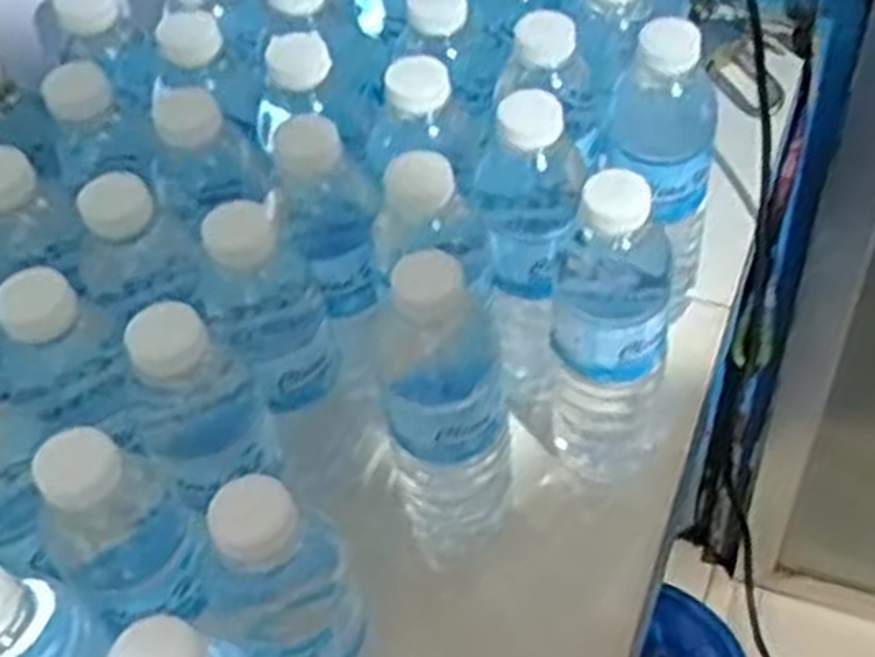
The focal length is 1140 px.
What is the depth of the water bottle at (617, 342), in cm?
59.8
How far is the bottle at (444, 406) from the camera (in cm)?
56.5
